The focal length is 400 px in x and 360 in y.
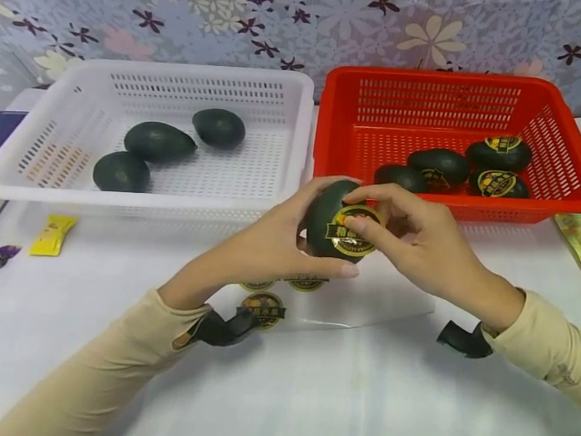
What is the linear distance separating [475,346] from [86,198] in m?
0.519

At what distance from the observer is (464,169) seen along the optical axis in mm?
535

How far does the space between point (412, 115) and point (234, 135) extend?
0.318 m

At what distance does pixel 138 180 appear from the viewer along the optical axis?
1.873ft

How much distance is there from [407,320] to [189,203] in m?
0.331

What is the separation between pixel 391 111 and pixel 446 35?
7.78 inches

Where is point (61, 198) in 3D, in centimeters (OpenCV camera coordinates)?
(-29.6, -3.2, 59.5)

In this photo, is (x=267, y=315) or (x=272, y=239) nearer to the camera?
(x=272, y=239)

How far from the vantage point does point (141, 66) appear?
24.97 inches

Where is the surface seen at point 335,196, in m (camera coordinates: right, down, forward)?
(0.042, -0.022, 0.375)

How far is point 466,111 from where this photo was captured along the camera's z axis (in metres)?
0.671

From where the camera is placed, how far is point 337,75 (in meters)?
0.566

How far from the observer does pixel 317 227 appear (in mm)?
371

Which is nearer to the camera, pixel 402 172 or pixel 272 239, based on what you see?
pixel 272 239

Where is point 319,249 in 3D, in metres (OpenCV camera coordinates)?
(0.027, 0.032, 0.377)

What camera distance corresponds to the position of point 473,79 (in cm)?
56.7

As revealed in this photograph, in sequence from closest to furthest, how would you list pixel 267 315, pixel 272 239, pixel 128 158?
pixel 272 239, pixel 267 315, pixel 128 158

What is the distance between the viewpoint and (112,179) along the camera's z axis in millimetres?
559

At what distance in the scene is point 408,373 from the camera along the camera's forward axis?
1.453ft

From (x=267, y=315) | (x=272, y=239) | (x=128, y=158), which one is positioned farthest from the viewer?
(x=128, y=158)

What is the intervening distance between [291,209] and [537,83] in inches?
17.86

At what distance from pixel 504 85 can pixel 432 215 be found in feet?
1.311
